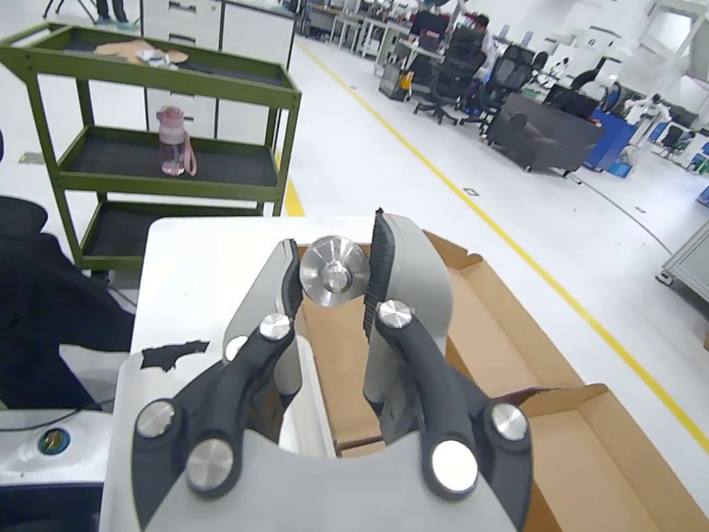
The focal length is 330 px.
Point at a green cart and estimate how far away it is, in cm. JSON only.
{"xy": [104, 160], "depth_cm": 100.1}
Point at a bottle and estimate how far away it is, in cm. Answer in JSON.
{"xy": [171, 130], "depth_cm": 98.8}
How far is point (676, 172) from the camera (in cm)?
487.2
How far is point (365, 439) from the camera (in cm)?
34.6
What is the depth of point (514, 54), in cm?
361.9
